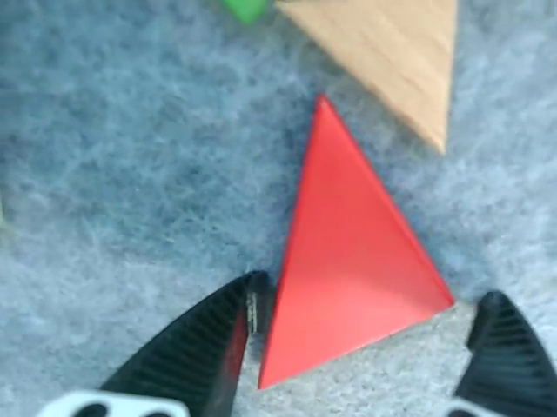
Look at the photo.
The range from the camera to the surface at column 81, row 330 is 0.130 meters.
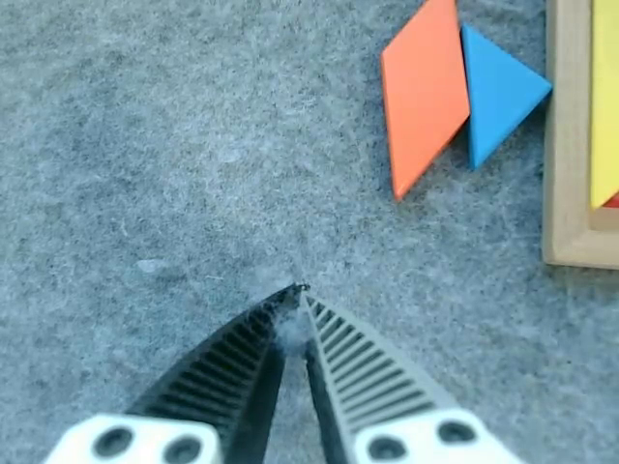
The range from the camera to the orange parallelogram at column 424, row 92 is 0.135 meters.
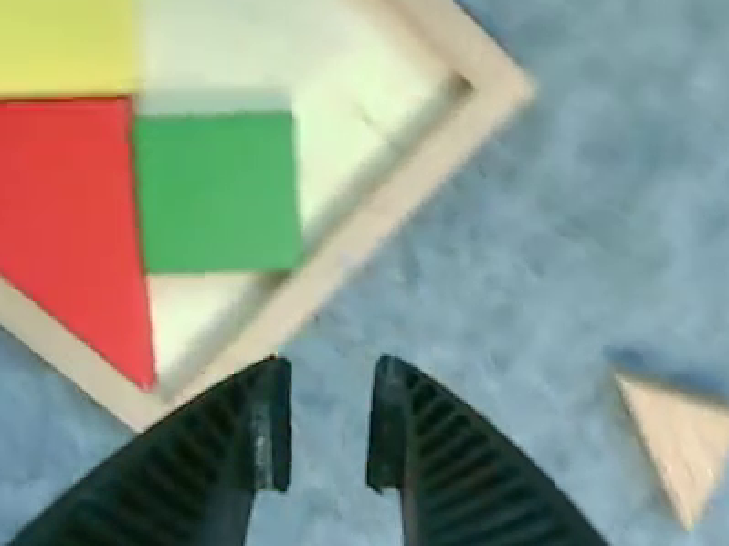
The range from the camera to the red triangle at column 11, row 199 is 0.177 meters.
